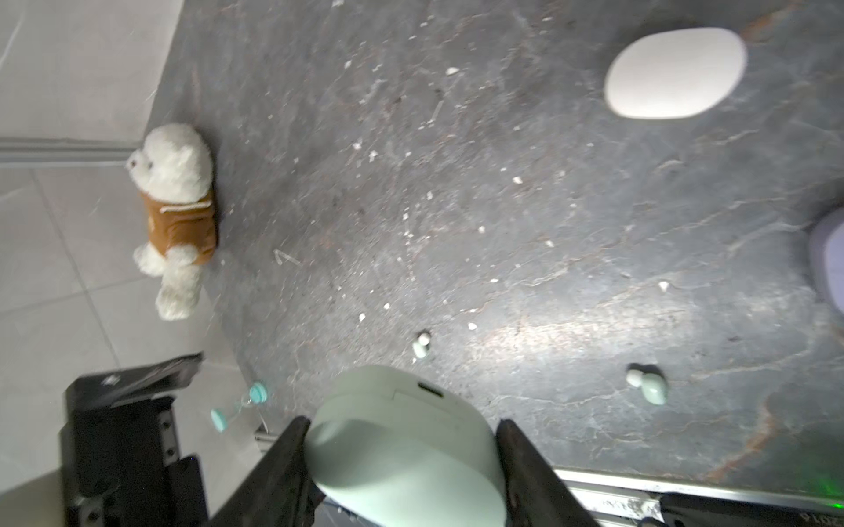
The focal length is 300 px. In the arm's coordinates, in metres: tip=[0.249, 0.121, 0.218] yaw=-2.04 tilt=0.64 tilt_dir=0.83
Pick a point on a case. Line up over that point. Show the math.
Case: pixel (401, 456)
Going straight down, the gripper lands at: (400, 433)
Gap right in the image ≈ 0.009 m
Gap up in the image ≈ 0.010 m (measured in the arm's xy plane; from this camera angle, the point appears below the landing spot)
Image right, in the arm's axes = (cos(yaw), sin(yaw)) = (cos(-2.04), sin(-2.04)) = (-0.452, -0.892)
Image up, in the arm's axes = (-sin(yaw), cos(yaw)) = (0.892, -0.452)
Move = gap right × image right + gap up × image up = 0.009 × (-0.452, -0.892) + 0.010 × (0.892, -0.452) = (0.005, -0.013) m
Goal = tip + move = (0.249, 0.121) + (0.005, -0.013) = (0.254, 0.108) m
Length of the move = √(0.005² + (-0.013)²) = 0.014 m
Already lined up (within 0.02 m)? 0.014 < 0.02, so yes
